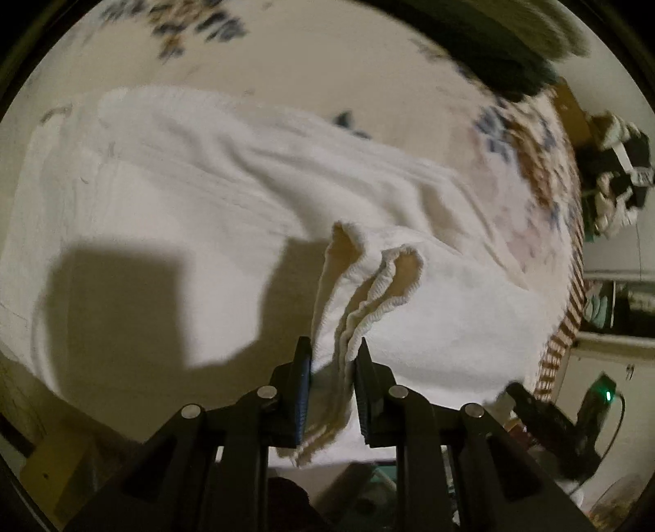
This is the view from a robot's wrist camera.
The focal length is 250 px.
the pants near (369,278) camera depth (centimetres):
12
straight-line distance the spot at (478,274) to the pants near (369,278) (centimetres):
10
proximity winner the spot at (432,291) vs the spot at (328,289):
spot at (328,289)
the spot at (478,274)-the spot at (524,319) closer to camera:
spot at (478,274)
